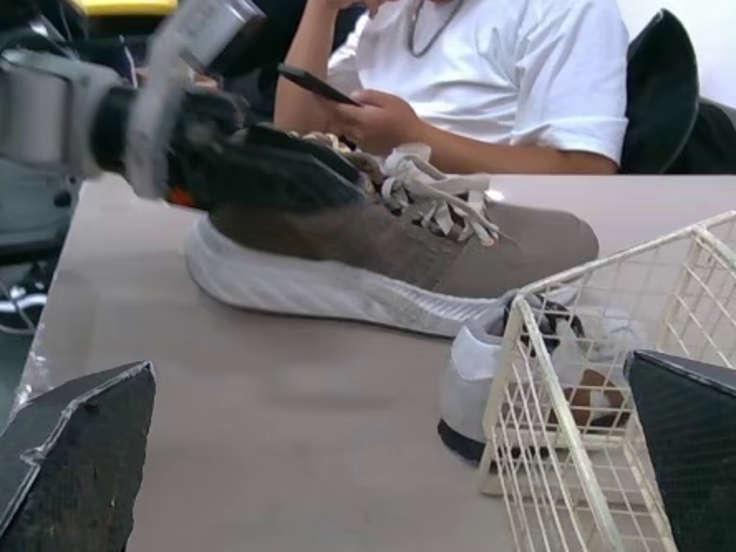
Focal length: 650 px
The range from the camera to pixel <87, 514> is 2.8 in.
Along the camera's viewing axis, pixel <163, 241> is 19.0 in out.
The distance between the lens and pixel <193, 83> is 13.4 in.
